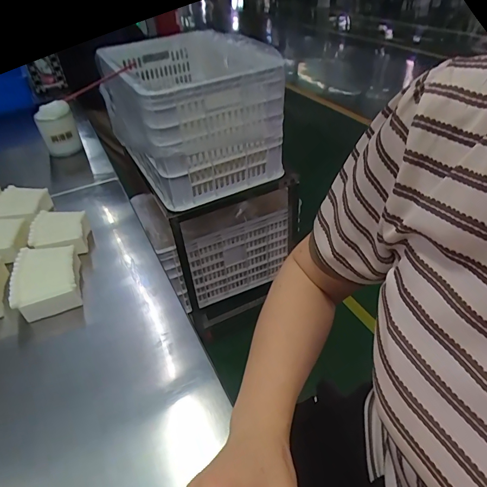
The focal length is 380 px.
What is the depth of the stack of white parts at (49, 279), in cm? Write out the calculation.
Edges: (32, 248), (32, 322)
Real size ≈ 10.8 cm
Size in pixels = 322 - 248 = 74 px
Depth = focal length * real size / size in pixels = 380 * 10.8 / 74 = 55.5 cm
